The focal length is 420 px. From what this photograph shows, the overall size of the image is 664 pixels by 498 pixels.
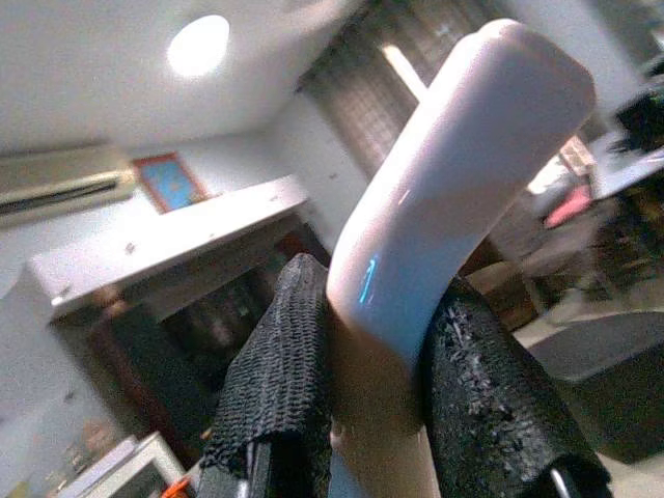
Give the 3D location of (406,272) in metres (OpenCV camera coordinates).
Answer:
(0.012, 0.004, 0.070)

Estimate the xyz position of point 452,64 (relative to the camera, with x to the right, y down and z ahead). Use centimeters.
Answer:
(2.1, -3.1, 7.2)

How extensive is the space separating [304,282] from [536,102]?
0.163 ft

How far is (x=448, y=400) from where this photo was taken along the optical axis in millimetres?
61

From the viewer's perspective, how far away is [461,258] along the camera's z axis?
0.073 m

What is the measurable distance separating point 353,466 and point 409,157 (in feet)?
0.196

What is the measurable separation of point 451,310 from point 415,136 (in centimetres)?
3.0

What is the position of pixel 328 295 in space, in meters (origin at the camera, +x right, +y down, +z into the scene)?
(-0.001, 0.009, 0.077)

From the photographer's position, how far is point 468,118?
0.222 feet

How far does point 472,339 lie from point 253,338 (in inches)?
1.35

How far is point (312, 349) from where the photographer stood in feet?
0.202

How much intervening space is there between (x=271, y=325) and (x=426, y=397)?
0.027m

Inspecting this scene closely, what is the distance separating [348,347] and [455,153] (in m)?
0.038

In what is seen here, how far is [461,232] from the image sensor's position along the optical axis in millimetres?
71

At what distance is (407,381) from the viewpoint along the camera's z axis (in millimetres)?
74

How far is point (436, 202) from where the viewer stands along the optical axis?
0.227 feet

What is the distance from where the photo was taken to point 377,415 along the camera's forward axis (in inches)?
3.02

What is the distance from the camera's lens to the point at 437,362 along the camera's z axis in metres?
0.066
